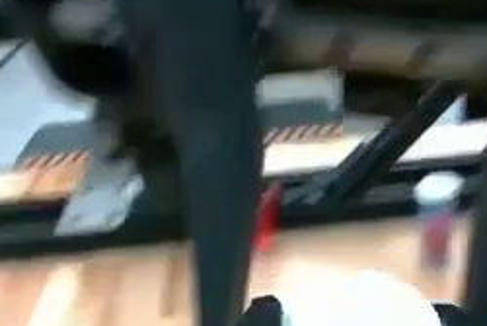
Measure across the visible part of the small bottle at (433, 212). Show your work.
Real size ≈ 6.9 cm
Endpoints: (424, 266), (441, 172)
Apparent size = √((441 - 424)² + (266 - 172)²) = 96 px
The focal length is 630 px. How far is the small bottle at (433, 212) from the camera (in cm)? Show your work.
Distance from the camera = focal length · real size / apparent size = 630 · 6.9 / 96 = 45.3 cm
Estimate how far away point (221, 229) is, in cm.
12.3
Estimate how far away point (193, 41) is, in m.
0.130
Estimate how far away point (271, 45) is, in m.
0.151
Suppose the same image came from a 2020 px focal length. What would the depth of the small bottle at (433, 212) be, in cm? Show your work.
Distance from the camera = focal length · real size / apparent size = 2020 · 6.9 / 96 = 145.2 cm
